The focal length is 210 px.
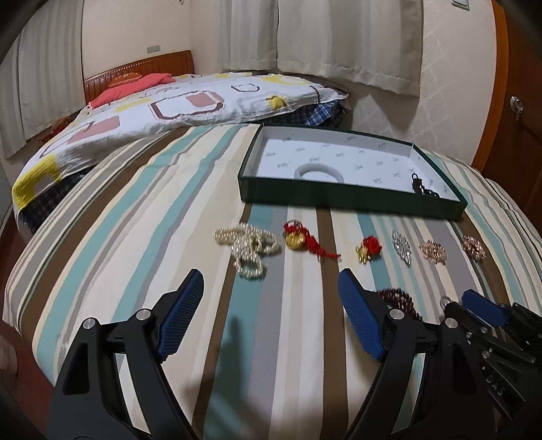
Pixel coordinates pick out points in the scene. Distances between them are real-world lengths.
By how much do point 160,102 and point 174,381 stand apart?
0.811 m

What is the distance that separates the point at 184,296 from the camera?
0.281 ft

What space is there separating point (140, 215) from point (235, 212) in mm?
123

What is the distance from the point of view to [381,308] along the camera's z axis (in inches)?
2.97

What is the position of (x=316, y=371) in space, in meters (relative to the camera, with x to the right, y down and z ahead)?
(0.031, 0.104, 0.111)

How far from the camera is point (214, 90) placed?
2.317 feet

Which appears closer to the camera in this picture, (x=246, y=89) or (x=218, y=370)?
(x=218, y=370)

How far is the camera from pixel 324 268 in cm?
17.7

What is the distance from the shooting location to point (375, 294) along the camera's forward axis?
0.085m

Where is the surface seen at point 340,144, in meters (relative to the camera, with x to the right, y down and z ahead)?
(0.140, -0.146, 0.382)

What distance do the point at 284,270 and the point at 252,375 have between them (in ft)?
0.301

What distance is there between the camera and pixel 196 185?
0.885ft

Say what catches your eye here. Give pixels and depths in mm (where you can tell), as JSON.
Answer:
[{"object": "white bangle", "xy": [318, 168]}, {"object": "dark bracelet", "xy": [423, 190]}, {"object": "wooden door", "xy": [518, 112]}, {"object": "red pillow", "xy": [135, 86], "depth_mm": 1366}, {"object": "dark green tray", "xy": [352, 198], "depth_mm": 223}, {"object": "patterned quilt", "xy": [169, 108], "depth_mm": 566}]

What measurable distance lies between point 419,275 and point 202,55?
2.723 meters

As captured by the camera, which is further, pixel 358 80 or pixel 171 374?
pixel 358 80

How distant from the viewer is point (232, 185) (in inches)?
10.63

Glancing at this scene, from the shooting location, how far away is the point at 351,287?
0.319 ft

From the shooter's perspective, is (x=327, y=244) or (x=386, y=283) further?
(x=327, y=244)
